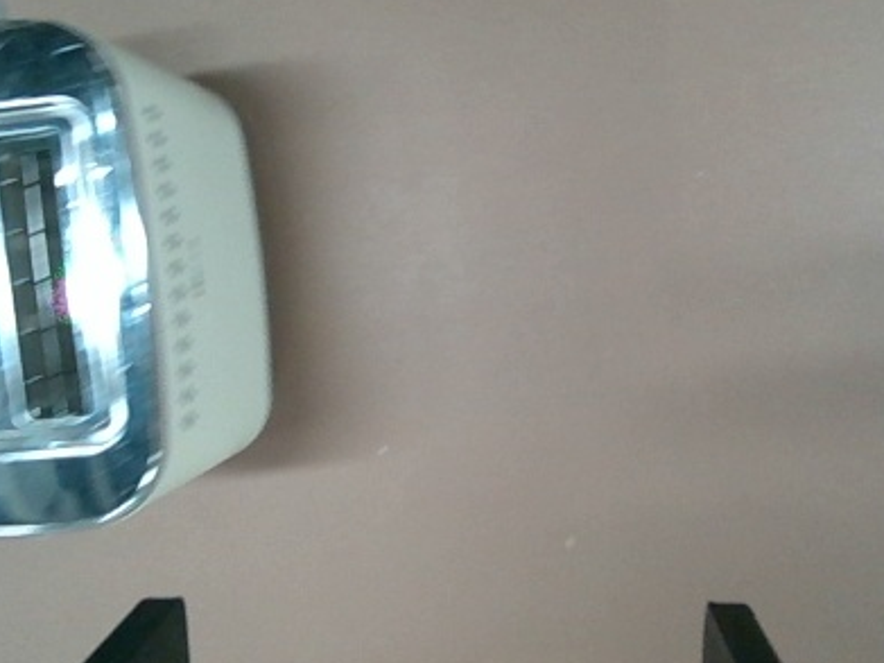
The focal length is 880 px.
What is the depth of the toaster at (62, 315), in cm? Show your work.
Actual size ≈ 24.6 cm
Endpoints: (16, 20), (95, 523)
Size in pixels = √((95 − 16)² + (523 − 20)²) = 509 px
Distance from the camera = focal length × actual size ÷ size in pixels = 880 × 24.6 ÷ 509 = 42.5 cm
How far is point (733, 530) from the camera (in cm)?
57.8
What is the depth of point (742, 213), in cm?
56.4
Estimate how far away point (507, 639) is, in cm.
59.6
